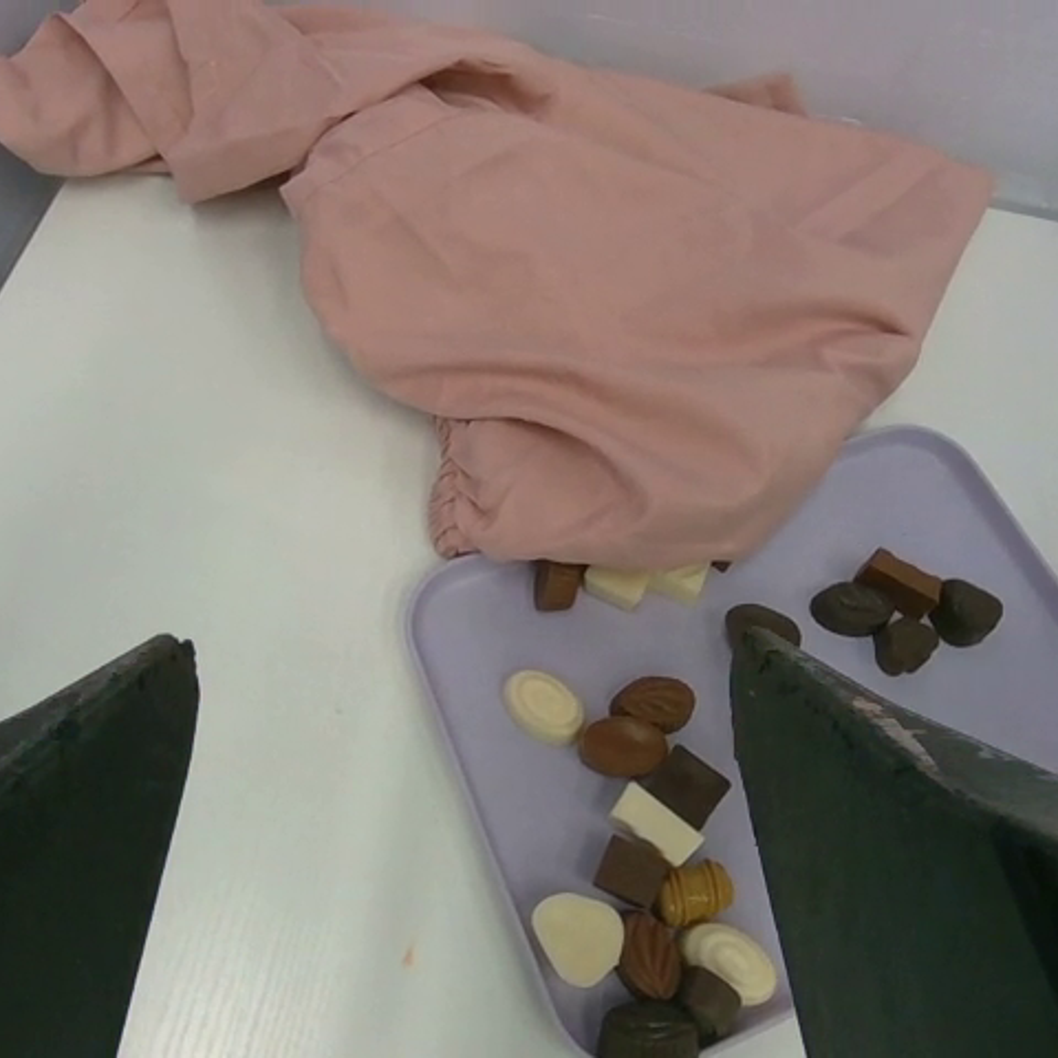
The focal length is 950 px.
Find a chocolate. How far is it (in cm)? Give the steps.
Pixel: (622, 746)
Opposite edges: (576, 748), (668, 748)
Size in pixels = 668 - 576 = 92 px
Real size ≈ 3.8 cm
Depth = focal length * real size / size in pixels = 950 * 3.8 / 92 = 39.2 cm
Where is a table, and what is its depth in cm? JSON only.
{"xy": [252, 552], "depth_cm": 44.0}
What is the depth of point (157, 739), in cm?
12.8
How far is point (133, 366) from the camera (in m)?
0.48
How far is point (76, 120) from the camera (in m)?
0.51
